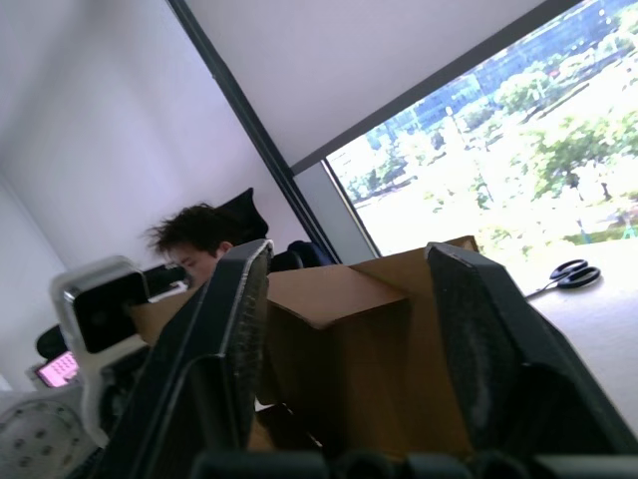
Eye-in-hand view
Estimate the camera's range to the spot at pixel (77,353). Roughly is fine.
22cm.
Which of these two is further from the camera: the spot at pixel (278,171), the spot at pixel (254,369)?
The spot at pixel (278,171).
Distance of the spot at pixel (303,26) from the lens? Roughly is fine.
88cm.
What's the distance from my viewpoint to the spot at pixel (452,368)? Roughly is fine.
9cm.
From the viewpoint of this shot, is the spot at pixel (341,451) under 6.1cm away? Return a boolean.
False
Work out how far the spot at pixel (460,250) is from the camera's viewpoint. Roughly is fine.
9cm.
